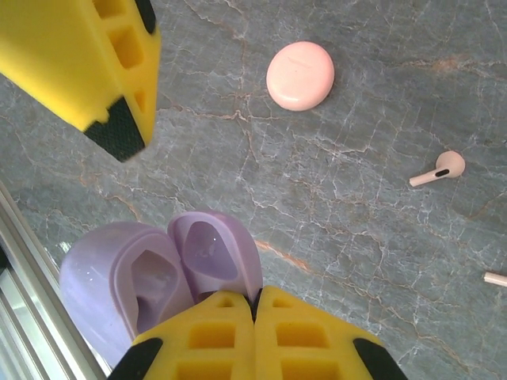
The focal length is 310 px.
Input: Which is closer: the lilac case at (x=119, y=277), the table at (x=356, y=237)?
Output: the lilac case
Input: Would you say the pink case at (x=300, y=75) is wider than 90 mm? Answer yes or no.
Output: no
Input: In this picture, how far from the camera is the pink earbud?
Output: 190 mm
